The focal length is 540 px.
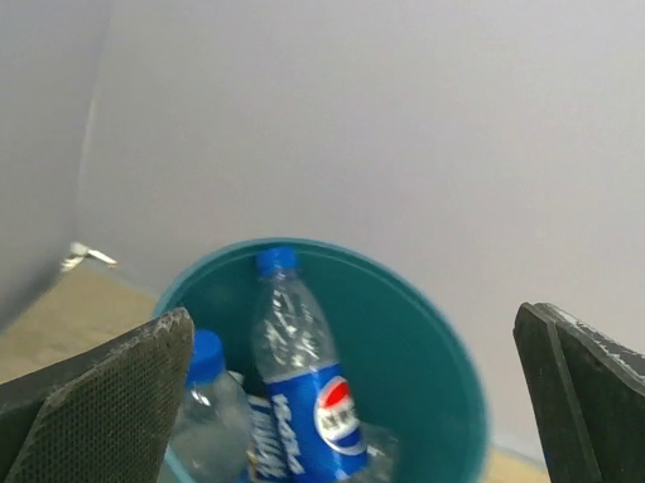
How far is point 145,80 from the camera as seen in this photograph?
0.57 metres

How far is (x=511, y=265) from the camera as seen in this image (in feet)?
1.90

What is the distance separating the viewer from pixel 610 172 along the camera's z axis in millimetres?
492

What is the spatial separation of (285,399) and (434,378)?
12.9 cm

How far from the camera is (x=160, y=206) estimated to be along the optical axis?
26.11 inches

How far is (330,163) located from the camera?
57.0cm

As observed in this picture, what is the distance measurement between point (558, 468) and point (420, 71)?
17.05 inches

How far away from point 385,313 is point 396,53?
0.777ft

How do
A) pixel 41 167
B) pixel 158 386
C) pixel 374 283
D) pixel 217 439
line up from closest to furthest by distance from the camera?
1. pixel 158 386
2. pixel 217 439
3. pixel 374 283
4. pixel 41 167

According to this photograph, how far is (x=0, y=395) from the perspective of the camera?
0.09 m

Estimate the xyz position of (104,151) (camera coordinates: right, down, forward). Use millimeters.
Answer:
(-242, -101, 640)

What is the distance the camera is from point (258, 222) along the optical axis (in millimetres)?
640

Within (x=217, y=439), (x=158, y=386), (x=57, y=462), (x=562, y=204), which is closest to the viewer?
(x=57, y=462)

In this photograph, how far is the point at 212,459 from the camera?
342 millimetres

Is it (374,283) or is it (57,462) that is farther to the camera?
(374,283)

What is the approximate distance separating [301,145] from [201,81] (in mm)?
117

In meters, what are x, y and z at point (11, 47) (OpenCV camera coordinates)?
(-0.242, -0.153, 0.454)

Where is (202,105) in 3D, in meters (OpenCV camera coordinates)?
(-0.121, -0.140, 0.573)

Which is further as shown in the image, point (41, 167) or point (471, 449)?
point (41, 167)

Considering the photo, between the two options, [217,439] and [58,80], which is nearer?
[217,439]

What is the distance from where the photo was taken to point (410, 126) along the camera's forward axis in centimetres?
52.4

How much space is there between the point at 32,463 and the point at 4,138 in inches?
19.47

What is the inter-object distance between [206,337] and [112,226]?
1.375 ft
